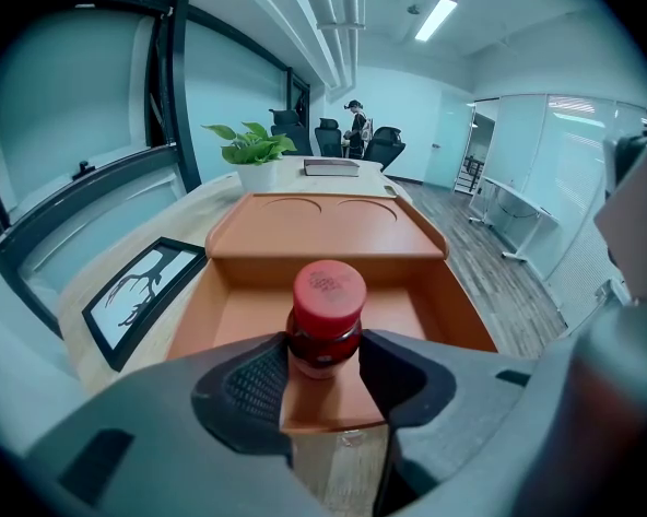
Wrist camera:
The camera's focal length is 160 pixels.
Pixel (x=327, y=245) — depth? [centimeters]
Estimated at 15.6 cm.
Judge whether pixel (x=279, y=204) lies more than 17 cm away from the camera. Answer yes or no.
yes
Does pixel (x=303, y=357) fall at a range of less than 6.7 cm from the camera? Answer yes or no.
no
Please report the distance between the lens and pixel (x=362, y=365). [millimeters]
It's about 103 mm away.
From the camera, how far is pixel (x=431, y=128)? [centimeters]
I'd estimate 264.6 cm.
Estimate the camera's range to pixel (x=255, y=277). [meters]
It's 0.159 m away.
